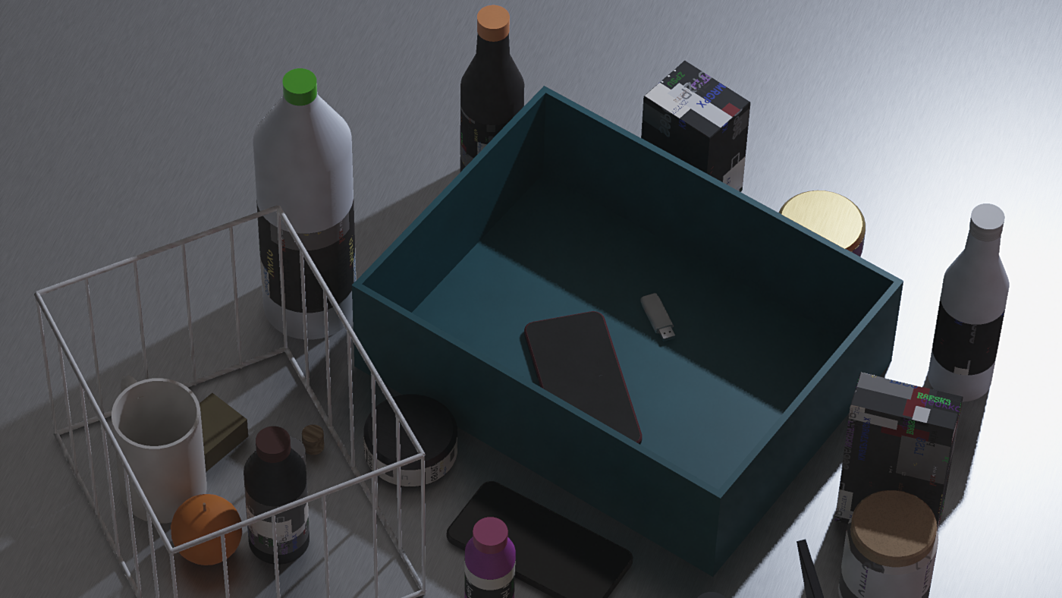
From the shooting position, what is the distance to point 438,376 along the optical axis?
133.27 inches

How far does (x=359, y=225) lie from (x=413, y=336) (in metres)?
0.239

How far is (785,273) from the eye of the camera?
3.479 metres

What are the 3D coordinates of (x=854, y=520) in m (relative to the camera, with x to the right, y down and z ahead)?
(0.280, 0.192, 3.232)

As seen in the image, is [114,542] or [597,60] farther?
[597,60]

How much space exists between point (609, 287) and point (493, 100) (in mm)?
211

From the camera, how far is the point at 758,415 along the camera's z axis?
3434mm

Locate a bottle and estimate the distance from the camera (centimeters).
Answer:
[971, 310], 334.8 centimeters

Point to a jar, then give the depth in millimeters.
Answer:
(889, 548), 3214 millimeters

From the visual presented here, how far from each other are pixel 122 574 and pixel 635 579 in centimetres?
45.5

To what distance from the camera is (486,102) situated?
3481 millimetres

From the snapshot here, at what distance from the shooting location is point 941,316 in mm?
3385

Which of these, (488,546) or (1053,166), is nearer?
(488,546)

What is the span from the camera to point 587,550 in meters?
3.330

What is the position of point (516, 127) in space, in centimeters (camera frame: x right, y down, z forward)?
(-1.3, -16.0, 350.3)

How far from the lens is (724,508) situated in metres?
3.255

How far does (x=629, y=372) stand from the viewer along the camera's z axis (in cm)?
346.3

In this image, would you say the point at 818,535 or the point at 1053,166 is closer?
the point at 818,535

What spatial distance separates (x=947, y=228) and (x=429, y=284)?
503 mm
